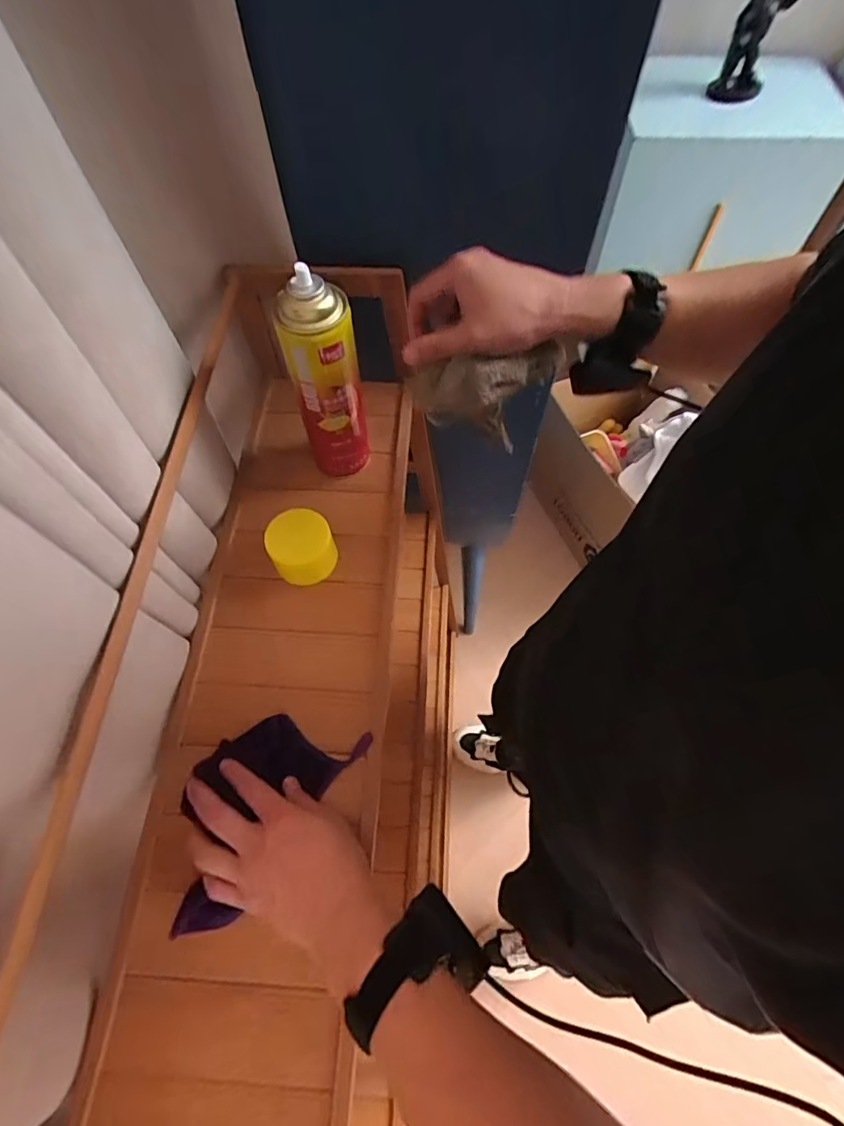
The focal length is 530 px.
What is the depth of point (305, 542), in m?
0.545
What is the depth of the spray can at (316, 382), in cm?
55.1
